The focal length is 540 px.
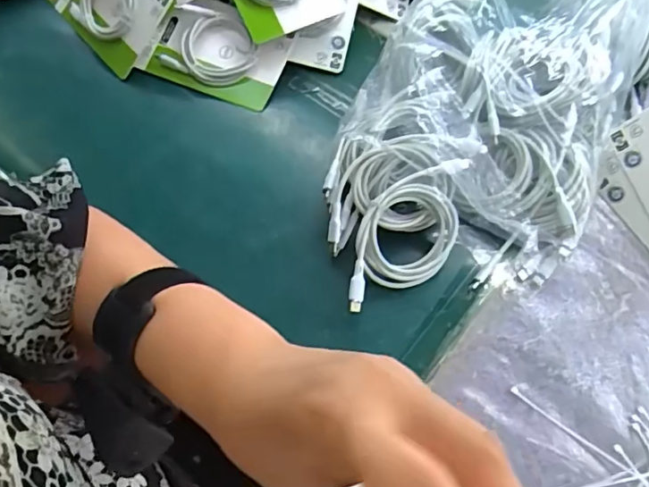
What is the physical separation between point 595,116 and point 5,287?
1.555ft

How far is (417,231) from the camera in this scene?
0.475 m

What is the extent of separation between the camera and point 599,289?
45.7 centimetres

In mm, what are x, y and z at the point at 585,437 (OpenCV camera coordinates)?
(189, 141, 393)

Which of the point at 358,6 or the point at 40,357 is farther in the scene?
the point at 358,6

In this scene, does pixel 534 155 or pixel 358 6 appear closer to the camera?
pixel 534 155

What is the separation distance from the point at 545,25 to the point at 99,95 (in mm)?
443

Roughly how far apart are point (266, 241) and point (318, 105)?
172 millimetres

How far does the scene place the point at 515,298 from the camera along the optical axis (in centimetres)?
44.8

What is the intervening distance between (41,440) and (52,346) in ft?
0.266

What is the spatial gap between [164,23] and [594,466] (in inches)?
22.02

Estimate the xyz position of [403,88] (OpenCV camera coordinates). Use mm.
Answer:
(70, -138, 480)

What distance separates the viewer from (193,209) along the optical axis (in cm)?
49.5

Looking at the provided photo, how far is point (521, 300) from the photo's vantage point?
17.62 inches

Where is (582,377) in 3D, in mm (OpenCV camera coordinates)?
(199, 103, 417)

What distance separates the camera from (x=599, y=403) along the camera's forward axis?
1.336 feet

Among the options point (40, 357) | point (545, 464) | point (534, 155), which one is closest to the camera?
point (40, 357)

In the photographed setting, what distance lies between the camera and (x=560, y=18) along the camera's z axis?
0.484m

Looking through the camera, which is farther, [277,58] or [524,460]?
[277,58]

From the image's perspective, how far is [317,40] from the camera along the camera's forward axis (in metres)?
0.575

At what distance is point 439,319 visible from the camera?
1.446 ft

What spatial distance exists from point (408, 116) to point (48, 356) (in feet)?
1.109

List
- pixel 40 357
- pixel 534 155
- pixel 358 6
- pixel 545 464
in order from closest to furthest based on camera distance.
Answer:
pixel 40 357 < pixel 545 464 < pixel 534 155 < pixel 358 6
